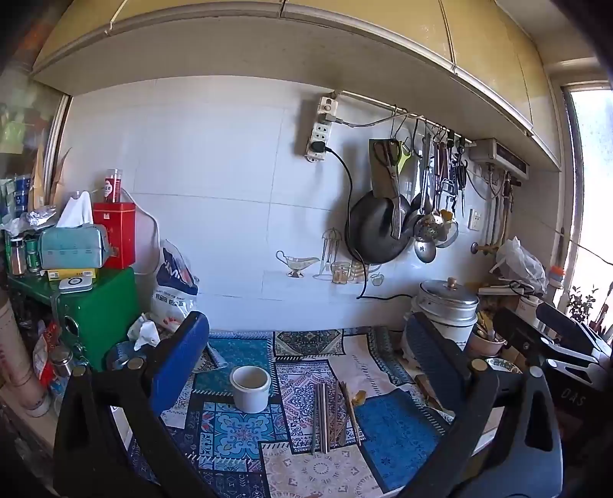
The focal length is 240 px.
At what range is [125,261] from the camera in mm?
538

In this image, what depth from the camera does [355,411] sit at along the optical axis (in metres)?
0.482

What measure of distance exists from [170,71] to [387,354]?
116.7 cm

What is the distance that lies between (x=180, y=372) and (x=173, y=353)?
11mm

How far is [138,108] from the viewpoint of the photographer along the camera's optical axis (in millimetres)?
505

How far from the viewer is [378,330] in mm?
800

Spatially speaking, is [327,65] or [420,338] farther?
[327,65]

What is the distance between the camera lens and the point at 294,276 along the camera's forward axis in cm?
71.6

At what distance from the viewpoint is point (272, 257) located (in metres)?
0.692

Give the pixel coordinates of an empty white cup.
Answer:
(251, 387)

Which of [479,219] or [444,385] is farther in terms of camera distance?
[479,219]

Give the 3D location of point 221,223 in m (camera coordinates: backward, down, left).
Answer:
(-0.642, -0.068, 0.245)

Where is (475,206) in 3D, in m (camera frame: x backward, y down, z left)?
(-0.807, -0.171, -0.716)

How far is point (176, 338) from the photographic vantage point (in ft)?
0.284

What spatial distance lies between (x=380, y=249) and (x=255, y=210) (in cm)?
38.4

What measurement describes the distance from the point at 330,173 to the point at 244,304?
0.478m

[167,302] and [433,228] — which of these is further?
[433,228]

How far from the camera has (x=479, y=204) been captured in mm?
810

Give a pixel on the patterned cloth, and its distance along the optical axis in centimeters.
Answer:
(238, 429), 38.3 centimeters

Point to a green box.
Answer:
(100, 307)
